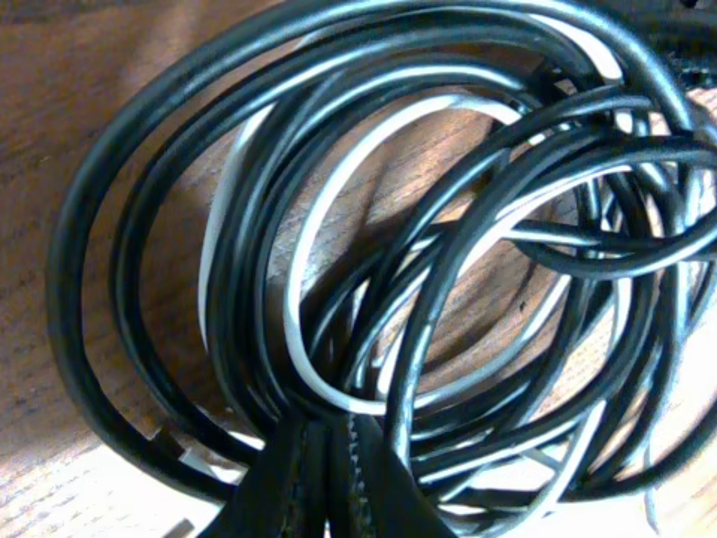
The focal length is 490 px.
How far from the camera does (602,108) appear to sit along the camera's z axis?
94 mm

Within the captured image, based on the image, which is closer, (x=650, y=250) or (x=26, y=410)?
(x=26, y=410)

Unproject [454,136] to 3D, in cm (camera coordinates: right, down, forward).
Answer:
(2.0, -2.8, 10.4)

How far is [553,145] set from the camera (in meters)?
0.091

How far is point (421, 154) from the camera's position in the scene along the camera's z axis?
0.334 ft

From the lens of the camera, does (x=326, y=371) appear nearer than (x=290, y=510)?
No

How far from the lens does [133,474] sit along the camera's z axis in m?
0.094

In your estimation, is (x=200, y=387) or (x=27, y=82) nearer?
(x=27, y=82)

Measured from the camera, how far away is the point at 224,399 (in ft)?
0.322

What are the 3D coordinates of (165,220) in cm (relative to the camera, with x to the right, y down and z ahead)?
(-3.4, -0.8, 8.2)

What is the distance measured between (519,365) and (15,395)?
11.4 cm

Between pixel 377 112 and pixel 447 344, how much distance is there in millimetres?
59

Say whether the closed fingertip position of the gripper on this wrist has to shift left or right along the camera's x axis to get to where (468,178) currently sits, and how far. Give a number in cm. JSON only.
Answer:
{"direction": "right", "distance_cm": 2.7}

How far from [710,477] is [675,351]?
151 mm

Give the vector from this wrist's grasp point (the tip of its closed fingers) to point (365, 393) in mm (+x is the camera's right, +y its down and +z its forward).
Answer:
(8, -7, 10)

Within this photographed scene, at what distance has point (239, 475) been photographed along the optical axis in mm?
102

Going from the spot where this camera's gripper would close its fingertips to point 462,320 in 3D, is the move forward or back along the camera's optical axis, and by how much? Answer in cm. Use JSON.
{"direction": "forward", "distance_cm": 2.7}

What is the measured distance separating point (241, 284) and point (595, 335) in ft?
0.361

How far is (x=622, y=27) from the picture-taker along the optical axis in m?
0.088

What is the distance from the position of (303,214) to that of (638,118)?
6.9 cm

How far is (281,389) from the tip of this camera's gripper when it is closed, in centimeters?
1.3

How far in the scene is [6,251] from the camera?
7.3 centimetres

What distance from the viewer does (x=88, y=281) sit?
0.080 meters

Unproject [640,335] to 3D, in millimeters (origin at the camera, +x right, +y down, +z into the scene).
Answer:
(64, 15, 114)

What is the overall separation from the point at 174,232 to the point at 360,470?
0.165 ft
